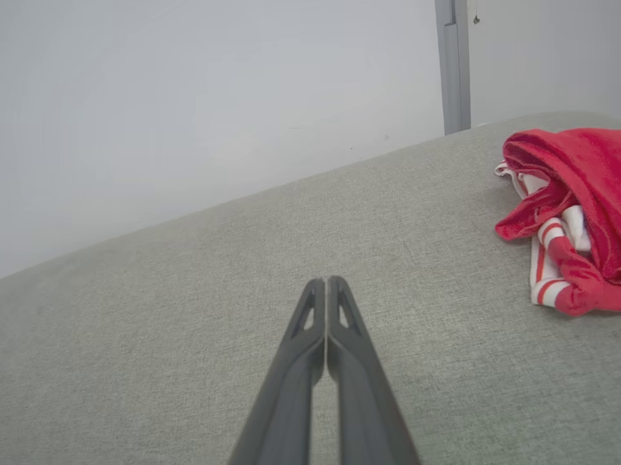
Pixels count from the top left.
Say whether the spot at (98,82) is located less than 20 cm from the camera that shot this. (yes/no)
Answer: no
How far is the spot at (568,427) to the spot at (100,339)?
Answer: approx. 33.7 cm
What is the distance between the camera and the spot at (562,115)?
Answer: approx. 37.6 cm
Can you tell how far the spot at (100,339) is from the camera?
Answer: approx. 28.3 cm
